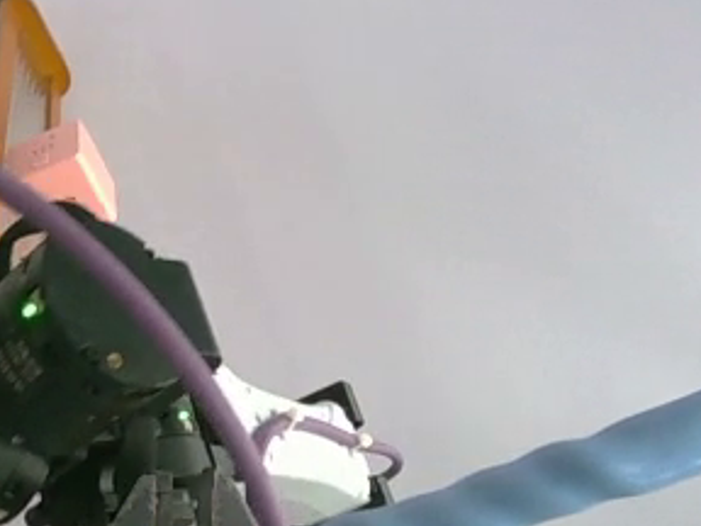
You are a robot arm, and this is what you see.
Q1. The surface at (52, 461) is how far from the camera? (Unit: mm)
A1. 302 mm

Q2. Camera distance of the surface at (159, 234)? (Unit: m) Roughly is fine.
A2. 0.94 m

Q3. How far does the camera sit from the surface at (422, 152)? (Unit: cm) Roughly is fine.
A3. 94 cm

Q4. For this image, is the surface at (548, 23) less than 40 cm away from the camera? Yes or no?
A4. no

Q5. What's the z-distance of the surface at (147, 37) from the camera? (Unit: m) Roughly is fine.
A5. 0.96 m

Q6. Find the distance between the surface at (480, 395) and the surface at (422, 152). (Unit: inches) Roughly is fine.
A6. 9 in

